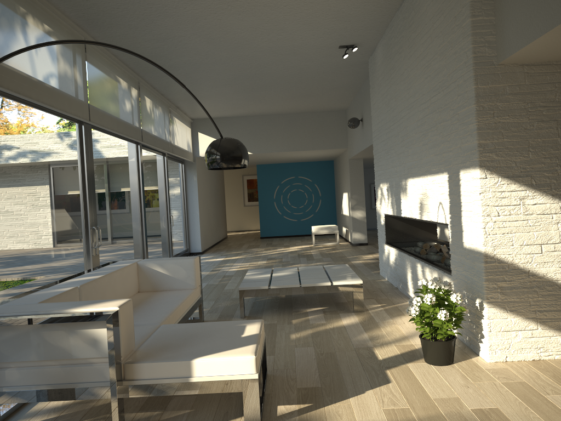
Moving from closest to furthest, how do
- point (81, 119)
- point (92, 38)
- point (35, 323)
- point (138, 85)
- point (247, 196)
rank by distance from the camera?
point (35, 323) < point (81, 119) < point (92, 38) < point (138, 85) < point (247, 196)

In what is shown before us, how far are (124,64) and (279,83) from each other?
2.58 metres

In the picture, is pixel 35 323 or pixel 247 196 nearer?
pixel 35 323

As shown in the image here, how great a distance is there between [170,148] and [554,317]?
23.0ft

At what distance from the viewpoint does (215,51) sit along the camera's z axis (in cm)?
610

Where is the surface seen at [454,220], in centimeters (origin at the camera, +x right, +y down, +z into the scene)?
(132, 12, 369)

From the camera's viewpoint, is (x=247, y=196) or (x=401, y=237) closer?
(x=401, y=237)

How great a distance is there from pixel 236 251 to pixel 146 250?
14.1 feet

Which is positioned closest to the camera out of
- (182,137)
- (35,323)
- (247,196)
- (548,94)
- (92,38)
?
(35,323)

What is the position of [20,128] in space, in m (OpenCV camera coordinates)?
(-2.11, -0.61, 3.95)

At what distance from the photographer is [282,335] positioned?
4.11m

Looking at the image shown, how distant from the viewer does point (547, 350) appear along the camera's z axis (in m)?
3.20

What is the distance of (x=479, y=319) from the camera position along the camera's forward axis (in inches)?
130

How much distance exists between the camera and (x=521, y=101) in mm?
3174

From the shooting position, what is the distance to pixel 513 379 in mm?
2911

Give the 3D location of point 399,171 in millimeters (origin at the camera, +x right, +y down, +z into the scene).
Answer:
(1326, -366, 5406)

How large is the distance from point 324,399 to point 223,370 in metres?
0.68

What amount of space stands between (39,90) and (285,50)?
3.14 meters

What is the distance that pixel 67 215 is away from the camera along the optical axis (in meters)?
4.69

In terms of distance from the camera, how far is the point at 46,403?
9.67 ft

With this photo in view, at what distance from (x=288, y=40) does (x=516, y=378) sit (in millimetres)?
4401

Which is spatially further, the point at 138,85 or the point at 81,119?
the point at 138,85

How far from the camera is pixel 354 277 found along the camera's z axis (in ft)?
16.5
